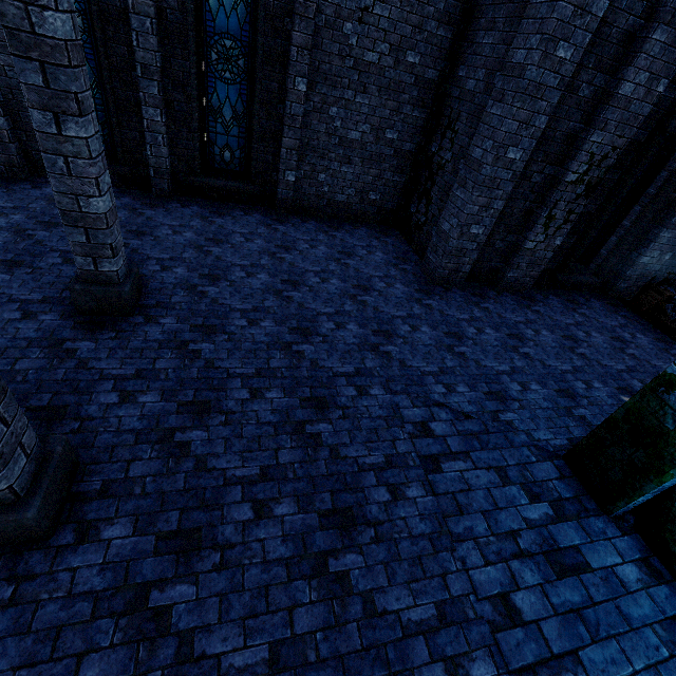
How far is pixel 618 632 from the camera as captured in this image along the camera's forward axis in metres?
3.28

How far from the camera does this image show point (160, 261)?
20.8ft

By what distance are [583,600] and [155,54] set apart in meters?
10.8

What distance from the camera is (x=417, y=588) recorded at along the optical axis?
3182 mm

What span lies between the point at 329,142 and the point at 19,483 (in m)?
8.71

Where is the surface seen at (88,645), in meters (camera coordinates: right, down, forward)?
(-1.82, 2.24, 2.46)

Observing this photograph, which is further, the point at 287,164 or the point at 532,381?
the point at 287,164

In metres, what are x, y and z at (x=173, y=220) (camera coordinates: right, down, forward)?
(-3.73, -2.67, 7.68)

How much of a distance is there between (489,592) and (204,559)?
2.73 metres

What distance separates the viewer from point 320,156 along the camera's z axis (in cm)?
866

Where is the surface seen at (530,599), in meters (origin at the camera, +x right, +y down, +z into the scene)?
(1.90, 2.58, 3.34)

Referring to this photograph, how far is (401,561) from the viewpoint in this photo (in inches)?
131

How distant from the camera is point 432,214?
8.55 metres

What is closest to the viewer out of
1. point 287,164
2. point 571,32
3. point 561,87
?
point 571,32

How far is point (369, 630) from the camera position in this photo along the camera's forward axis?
2873 millimetres

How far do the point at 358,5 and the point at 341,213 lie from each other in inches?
170

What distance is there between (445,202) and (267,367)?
19.7 feet

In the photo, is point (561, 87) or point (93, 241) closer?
point (93, 241)

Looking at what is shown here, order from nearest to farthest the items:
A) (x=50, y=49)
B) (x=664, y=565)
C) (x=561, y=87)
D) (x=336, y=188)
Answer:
(x=50, y=49), (x=664, y=565), (x=561, y=87), (x=336, y=188)

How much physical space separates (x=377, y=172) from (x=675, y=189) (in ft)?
23.2

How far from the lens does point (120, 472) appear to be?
11.1 ft

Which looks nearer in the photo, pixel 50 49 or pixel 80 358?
pixel 50 49

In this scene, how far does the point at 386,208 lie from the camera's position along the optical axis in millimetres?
9961
